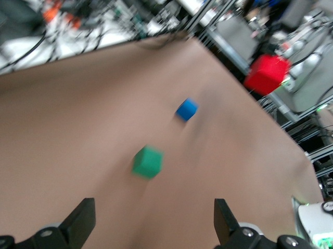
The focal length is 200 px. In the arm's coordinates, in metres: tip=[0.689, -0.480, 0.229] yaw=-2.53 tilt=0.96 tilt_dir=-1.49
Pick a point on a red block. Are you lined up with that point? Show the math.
Red block: at (267, 74)
Spot straight below the gripper: (74, 246)
Gap right in the image ≈ 0.148 m
Gap up in the image ≈ 0.200 m
Image right, in the arm's axes = (cos(yaw), sin(yaw)) = (cos(-2.53), sin(-2.53)) = (-0.819, -0.574)
Image up, in the arm's axes = (-sin(yaw), cos(yaw)) = (0.574, -0.819)
Move = gap right · image right + gap up · image up = 0.148 · (-0.819, -0.574) + 0.200 · (0.574, -0.819) = (-0.006, -0.249) m
Target = tip + move = (0.689, -0.480) + (-0.006, -0.249) = (0.683, -0.729) m
Length of the move = √((-0.006)² + (-0.249)²) = 0.249 m
Lined up (within 0.02 m)? 0.249 ≥ 0.02, so no
